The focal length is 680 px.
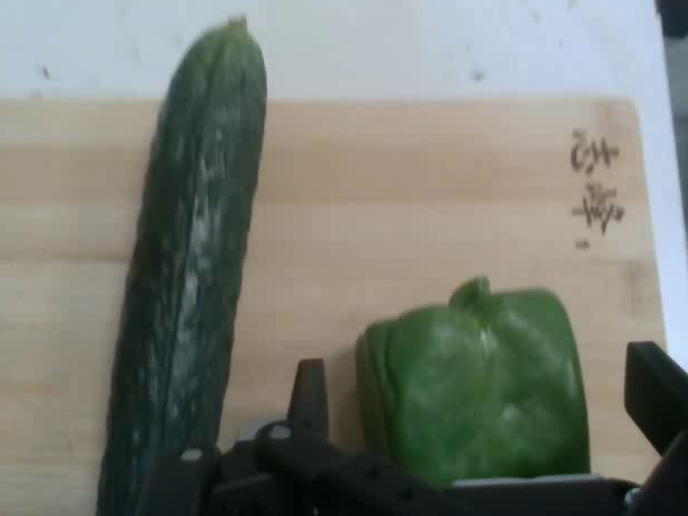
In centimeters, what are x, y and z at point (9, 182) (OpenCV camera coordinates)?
(-14.3, -3.2, 29.4)

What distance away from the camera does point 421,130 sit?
298 millimetres

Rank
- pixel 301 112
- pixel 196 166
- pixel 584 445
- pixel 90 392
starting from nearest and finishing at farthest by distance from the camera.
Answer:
pixel 584 445 → pixel 196 166 → pixel 90 392 → pixel 301 112

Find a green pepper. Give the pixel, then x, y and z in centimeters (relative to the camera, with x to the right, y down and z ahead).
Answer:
[477, 387], at (4.0, 3.9, 20.4)

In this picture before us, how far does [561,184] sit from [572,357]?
0.101 meters

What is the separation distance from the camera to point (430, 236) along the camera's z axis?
0.285 metres

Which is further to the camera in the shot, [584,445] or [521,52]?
[521,52]

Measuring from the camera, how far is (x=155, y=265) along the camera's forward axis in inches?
8.96

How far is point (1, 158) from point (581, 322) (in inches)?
10.01

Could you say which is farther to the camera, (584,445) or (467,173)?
(467,173)

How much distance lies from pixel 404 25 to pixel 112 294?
0.583 ft

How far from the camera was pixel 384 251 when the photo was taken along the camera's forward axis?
0.283 meters

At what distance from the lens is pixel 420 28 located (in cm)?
31.6

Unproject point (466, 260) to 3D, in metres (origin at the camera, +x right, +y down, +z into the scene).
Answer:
(0.051, 0.001, 0.282)

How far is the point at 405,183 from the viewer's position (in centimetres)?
29.2

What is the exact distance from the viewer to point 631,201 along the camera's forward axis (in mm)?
288

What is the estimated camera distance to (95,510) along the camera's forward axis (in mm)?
231

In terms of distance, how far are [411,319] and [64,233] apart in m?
0.159
